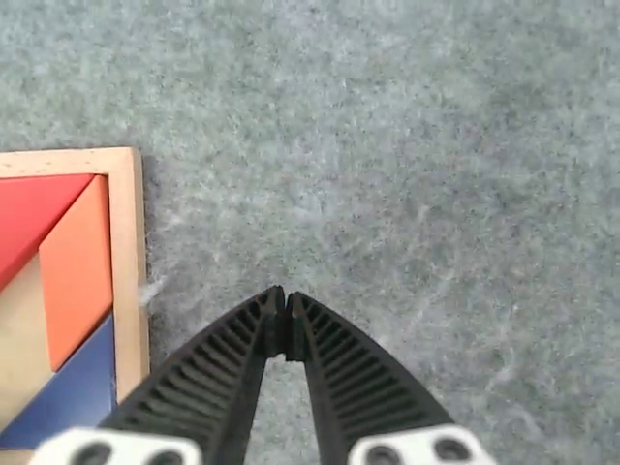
[request] How much is the distance from the spot at pixel [552, 333] to the spot at pixel [498, 44] (m)?
[reply] about 0.119m
[request] Tell me how far into the scene the spot at pixel [361, 397] sits, measured from the camera. In m, please.
[reply] about 0.088m
[request] What depth would a depth sensor at the camera report for the spot at pixel [380, 78] (m)?
[reply] about 0.178m
[request] How far does the spot at pixel [361, 397] sit from the spot at pixel [45, 40] (m)?
[reply] about 0.186m
[request] Give me the depth of the spot at pixel [552, 333]. In m, please.
[reply] about 0.173m
[request] Can you tell how far the spot at pixel [498, 44] is from the camera (m)?
[reply] about 0.180m
[request] What's the distance from my viewpoint to the spot at pixel [358, 170] (m)?
[reply] about 0.177m
